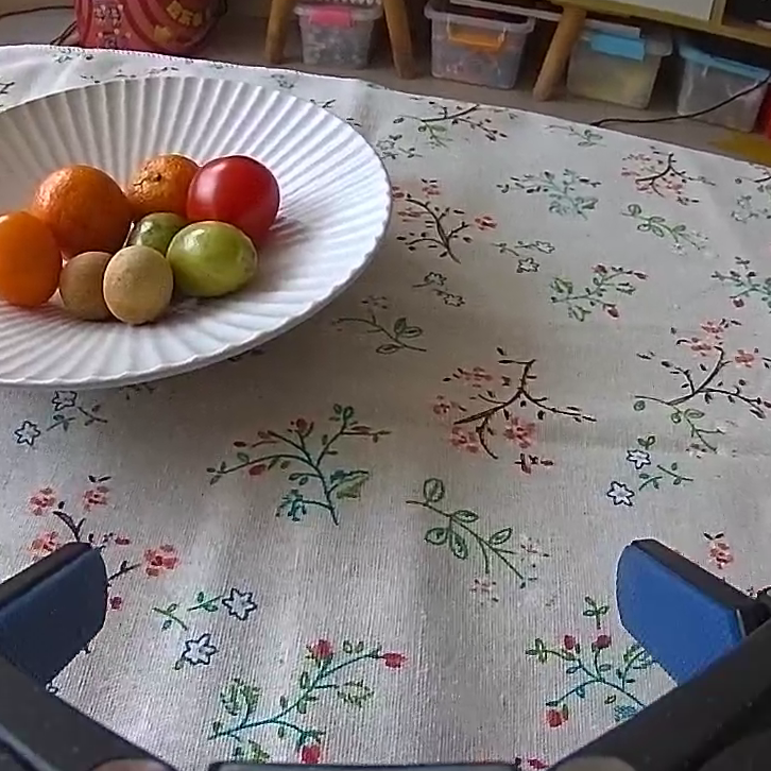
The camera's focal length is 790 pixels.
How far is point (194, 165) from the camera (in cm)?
31.7
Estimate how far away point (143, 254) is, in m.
0.26
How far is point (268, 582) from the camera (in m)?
0.22
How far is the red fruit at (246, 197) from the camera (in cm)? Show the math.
True size ≈ 3.5 cm
Edges: (194, 179), (279, 209)
Apparent size = √((279 − 194)² + (209 − 179)²) = 90 px
Distance from the camera = focal length × true size ÷ apparent size = 790 × 3.5 ÷ 90 = 30.7 cm
